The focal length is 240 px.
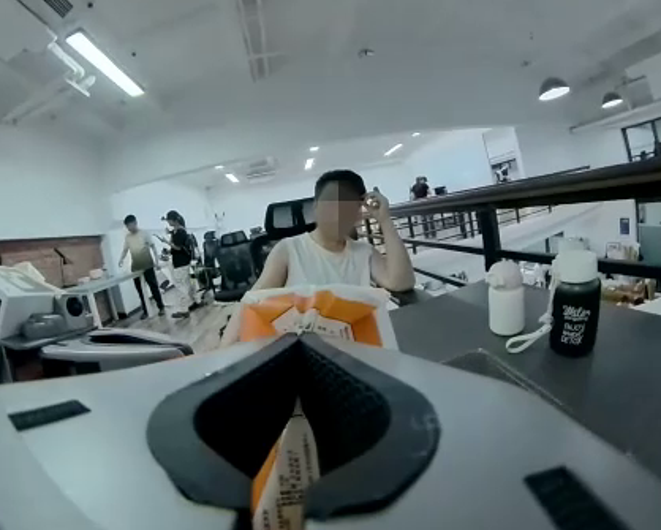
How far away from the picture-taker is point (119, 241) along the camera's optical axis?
3063 mm

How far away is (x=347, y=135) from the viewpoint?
10.441 feet

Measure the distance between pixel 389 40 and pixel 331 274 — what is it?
12.288ft

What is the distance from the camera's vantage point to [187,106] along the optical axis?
2.708m

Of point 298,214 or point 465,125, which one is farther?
point 465,125

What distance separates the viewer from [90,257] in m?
2.621

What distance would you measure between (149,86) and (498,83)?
18.913 feet

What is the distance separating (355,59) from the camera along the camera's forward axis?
280.4 centimetres

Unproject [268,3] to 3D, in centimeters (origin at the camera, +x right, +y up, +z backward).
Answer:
(-59.0, 272.3, -156.3)

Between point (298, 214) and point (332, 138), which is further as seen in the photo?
point (332, 138)

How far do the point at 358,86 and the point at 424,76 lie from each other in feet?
3.749

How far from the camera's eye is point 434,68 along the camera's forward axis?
2953 millimetres

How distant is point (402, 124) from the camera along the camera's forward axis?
10.558ft

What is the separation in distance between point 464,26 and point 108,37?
461.0 cm

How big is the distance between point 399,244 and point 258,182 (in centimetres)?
385.8

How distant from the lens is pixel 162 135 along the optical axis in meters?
2.786

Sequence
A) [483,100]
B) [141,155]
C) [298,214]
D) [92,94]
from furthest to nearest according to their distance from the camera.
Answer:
[483,100] > [141,155] > [92,94] > [298,214]

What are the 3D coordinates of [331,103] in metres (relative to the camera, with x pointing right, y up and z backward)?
(0.059, 2.334, -3.003)

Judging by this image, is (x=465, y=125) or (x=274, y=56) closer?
(x=274, y=56)

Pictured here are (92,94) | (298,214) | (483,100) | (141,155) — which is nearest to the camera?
(298,214)

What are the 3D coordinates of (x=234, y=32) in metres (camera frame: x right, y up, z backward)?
(-1.053, 2.644, -1.820)

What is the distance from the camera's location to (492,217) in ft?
2.608

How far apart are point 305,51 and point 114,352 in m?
3.837
